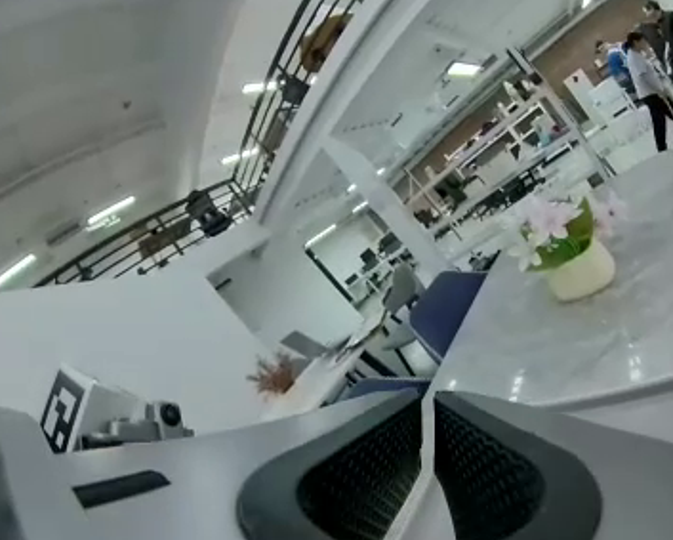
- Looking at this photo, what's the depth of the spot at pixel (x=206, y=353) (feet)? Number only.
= 9
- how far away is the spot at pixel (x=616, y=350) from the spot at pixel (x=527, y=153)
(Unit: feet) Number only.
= 9
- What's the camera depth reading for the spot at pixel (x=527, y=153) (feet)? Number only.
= 7
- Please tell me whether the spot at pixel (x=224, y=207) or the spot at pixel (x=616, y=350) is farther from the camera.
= spot at pixel (x=224, y=207)
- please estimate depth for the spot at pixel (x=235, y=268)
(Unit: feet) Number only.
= 17
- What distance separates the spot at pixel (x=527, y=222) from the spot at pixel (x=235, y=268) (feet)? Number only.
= 17
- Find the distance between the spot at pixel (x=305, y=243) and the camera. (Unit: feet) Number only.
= 19
